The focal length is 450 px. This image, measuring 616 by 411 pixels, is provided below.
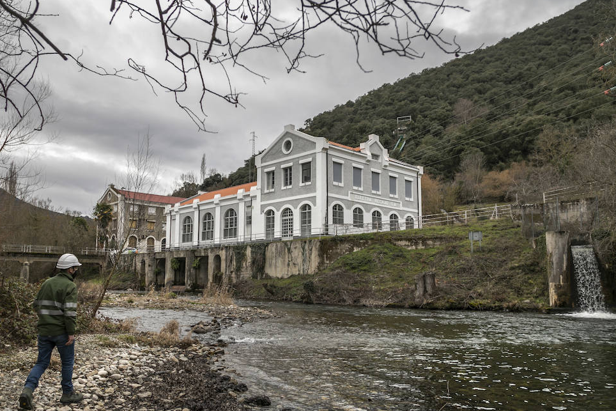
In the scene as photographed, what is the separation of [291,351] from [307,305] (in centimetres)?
1468

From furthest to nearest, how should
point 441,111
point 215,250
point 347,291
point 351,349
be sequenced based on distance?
point 441,111 > point 215,250 > point 347,291 > point 351,349

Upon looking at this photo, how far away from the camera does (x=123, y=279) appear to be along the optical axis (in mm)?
45753

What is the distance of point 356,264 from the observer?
2845 cm

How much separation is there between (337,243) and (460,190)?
25.3 m

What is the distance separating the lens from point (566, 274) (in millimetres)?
20194

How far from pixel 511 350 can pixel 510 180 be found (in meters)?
39.9

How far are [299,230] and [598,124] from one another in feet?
80.6

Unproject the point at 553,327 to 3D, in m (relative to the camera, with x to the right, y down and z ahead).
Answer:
(7.72, 3.88, 14.83)

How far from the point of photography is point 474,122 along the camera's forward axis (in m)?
56.9

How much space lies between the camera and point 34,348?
793 centimetres

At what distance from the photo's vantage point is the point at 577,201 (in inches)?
957

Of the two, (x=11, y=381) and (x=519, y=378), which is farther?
(x=519, y=378)

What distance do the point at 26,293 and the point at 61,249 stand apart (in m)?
40.6

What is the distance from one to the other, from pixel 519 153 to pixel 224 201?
3206 cm

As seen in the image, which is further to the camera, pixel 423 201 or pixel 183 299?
pixel 423 201

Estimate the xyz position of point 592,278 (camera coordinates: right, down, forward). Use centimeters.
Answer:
(1190, 310, 1992)

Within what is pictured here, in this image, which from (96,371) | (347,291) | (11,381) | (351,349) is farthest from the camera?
(347,291)

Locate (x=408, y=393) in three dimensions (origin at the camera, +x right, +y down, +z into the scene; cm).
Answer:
(148, 280, 678)

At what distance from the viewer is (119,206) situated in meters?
16.1

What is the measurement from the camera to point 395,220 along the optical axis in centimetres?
3954

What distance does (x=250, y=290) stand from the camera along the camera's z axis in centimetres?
3131

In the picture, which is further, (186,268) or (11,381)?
(186,268)
